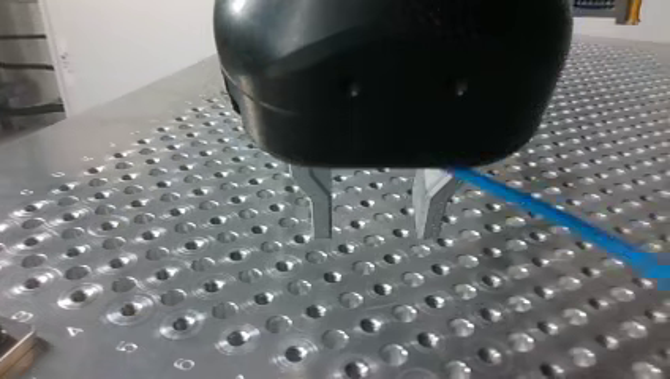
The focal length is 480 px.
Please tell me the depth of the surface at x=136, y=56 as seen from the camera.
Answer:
about 139.0 cm
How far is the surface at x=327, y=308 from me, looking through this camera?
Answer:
about 17.2 cm
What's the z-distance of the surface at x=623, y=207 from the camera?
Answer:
about 24.9 cm
